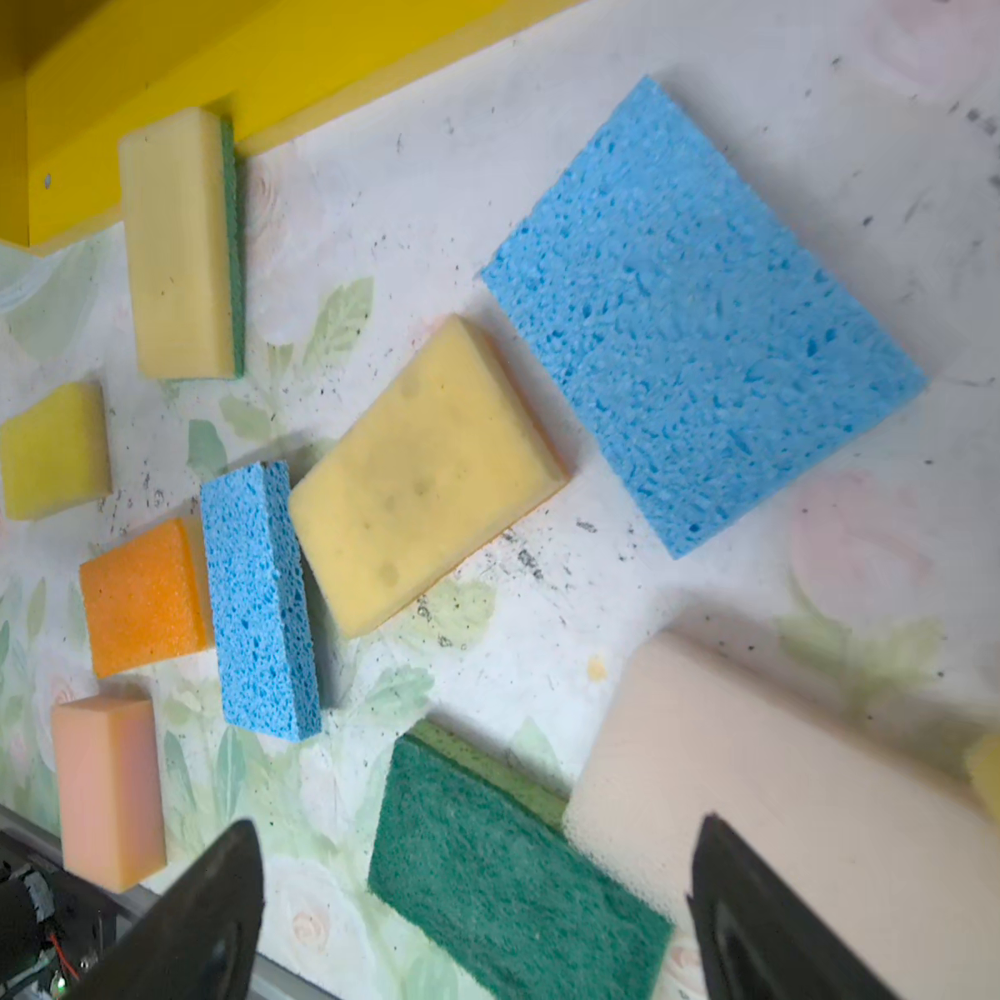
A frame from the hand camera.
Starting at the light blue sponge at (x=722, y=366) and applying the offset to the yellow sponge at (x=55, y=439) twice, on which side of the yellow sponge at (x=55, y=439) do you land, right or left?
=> left
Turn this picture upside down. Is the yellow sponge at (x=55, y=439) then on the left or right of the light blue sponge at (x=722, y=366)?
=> right
